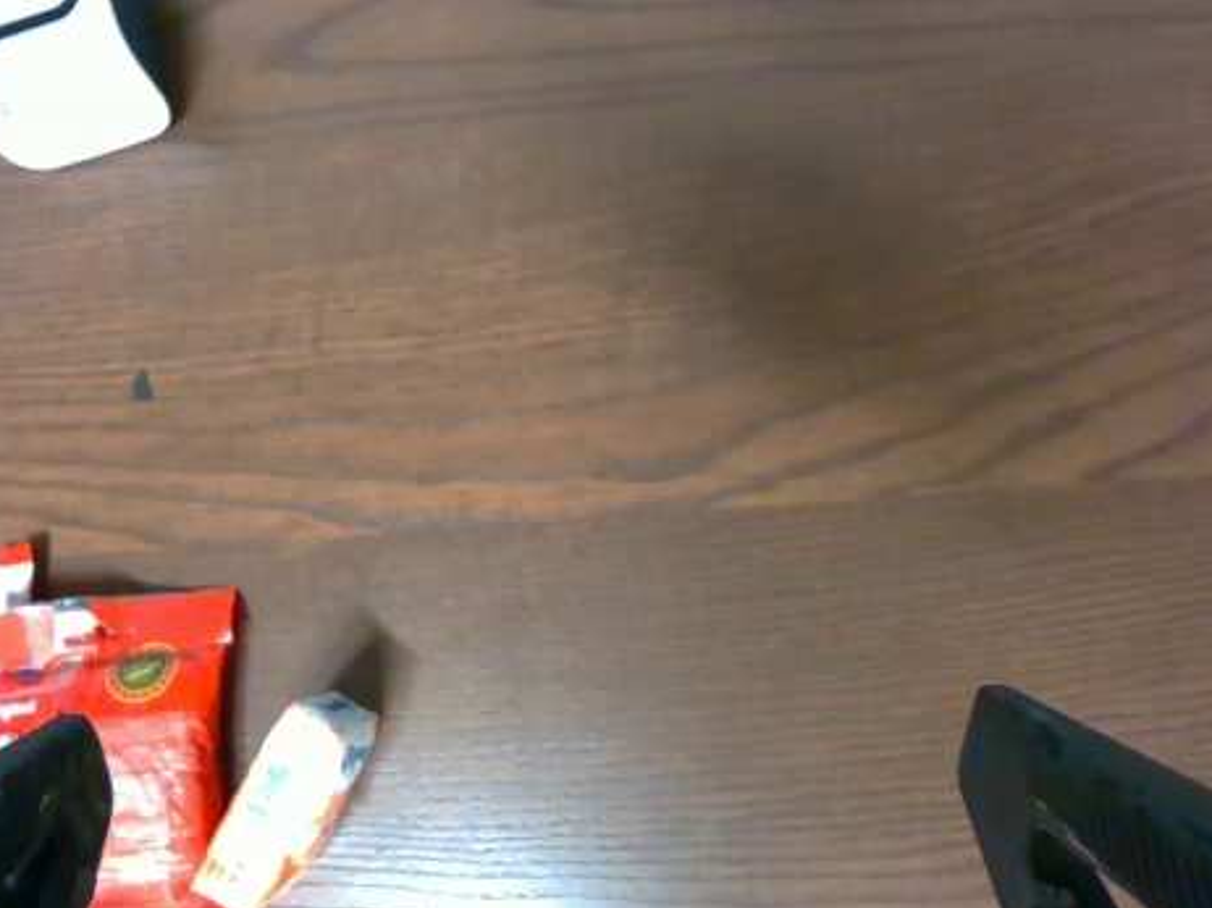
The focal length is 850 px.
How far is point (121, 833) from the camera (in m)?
0.328
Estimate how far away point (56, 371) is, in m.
0.407
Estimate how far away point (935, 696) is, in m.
0.320
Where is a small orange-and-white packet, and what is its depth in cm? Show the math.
Location: (303, 772)
Edge pixels: (245, 782), (330, 828)
Size in pixels = √((330 - 245)² + (828 - 782)²) = 97 px
Actual size ≈ 3.6 cm
Distance from the camera = focal length · actual size / size in pixels = 850 · 3.6 / 97 = 31.5 cm
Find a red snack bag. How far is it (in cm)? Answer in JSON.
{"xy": [106, 657], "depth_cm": 35.4}
